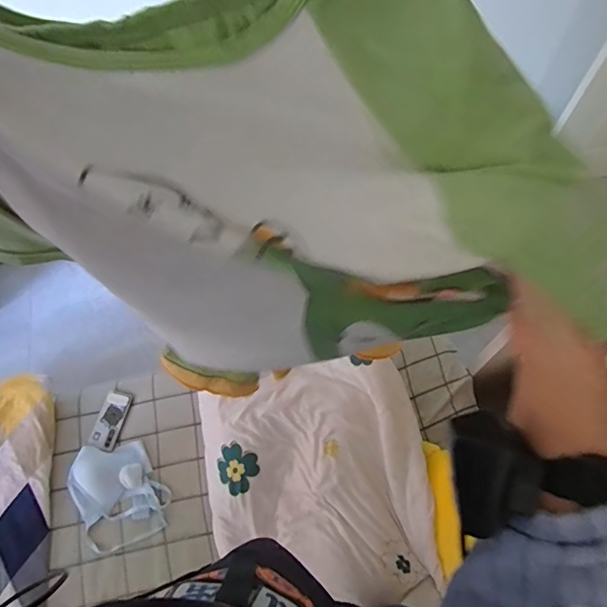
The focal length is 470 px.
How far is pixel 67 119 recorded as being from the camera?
1.070 ft

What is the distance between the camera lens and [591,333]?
0.246 meters

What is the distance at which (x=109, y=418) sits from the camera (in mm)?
1334

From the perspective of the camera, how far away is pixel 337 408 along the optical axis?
3.986 ft

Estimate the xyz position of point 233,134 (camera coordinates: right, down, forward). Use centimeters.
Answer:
(-4.6, -11.1, 30.9)

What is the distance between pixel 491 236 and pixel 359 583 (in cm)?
111.7

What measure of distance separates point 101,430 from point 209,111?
1223mm

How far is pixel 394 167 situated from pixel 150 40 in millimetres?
170

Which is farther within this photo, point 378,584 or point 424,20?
point 378,584

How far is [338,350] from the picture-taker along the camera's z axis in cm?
38.9

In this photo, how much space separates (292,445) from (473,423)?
0.994 meters

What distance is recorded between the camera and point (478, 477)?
0.844ft

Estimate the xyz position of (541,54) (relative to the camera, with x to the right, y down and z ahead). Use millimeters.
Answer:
(895, -939, 1767)

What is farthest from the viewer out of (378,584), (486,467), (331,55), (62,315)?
(62,315)

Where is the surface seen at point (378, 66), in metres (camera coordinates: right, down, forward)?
(0.044, -0.139, 0.276)

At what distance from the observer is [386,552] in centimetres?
112.6

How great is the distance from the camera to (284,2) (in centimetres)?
27.0

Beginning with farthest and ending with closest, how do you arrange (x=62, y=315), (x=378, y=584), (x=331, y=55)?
(x=62, y=315) > (x=378, y=584) > (x=331, y=55)

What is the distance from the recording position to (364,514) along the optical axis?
115.2 cm

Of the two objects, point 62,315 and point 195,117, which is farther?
point 62,315

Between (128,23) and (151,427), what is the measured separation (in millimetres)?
1210

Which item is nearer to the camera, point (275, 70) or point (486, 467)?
point (486, 467)

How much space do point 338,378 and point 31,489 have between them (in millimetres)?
839
